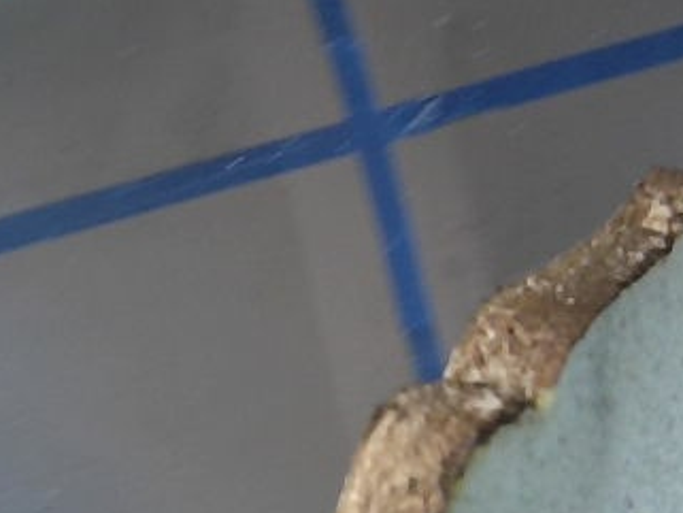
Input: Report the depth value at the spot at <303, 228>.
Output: about 0.293 m
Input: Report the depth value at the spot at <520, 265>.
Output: about 0.306 m
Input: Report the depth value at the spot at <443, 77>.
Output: about 0.293 m
